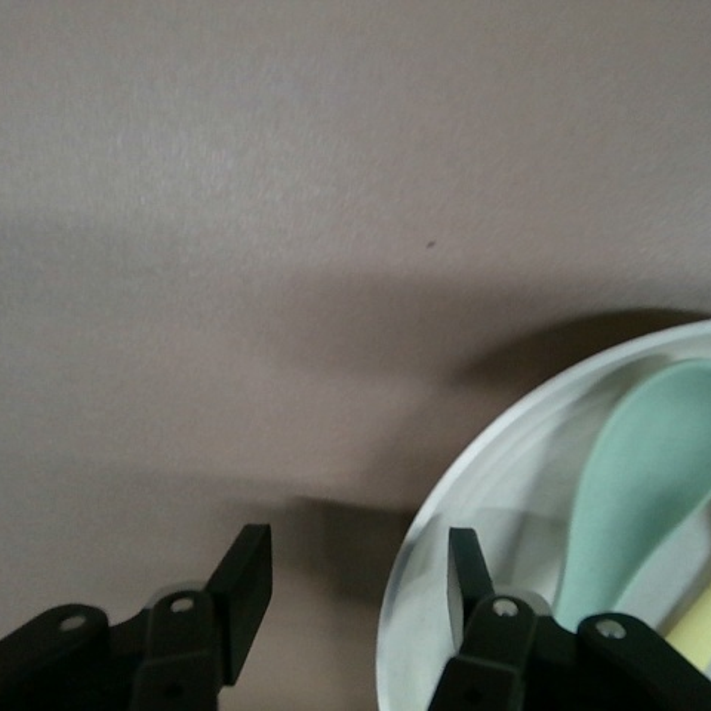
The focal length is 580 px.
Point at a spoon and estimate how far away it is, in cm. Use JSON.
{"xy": [671, 443], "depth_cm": 15.9}
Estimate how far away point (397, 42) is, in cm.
15.5
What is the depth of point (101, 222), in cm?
16.4
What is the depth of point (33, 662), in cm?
9.7
